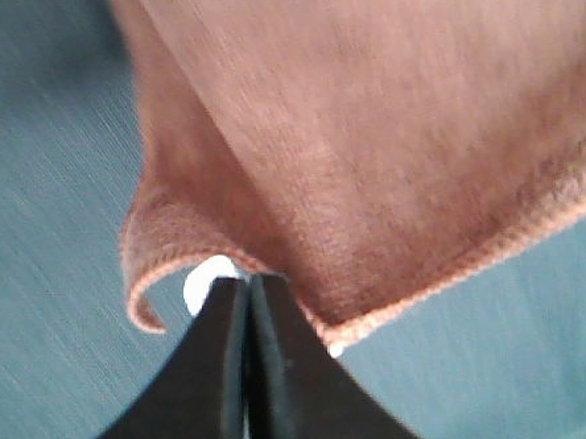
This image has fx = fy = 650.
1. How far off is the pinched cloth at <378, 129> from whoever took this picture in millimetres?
Roughly 244 millimetres.
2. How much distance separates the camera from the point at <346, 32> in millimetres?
Roughly 228 millimetres.
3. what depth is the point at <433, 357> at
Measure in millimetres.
Roughly 305 millimetres.
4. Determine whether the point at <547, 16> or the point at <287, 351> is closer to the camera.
The point at <287, 351>.
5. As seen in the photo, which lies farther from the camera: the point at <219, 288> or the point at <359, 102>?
The point at <359, 102>.
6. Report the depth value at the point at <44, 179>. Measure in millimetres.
Roughly 231 millimetres.
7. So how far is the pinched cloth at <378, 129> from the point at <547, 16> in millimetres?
Roughly 72 millimetres.
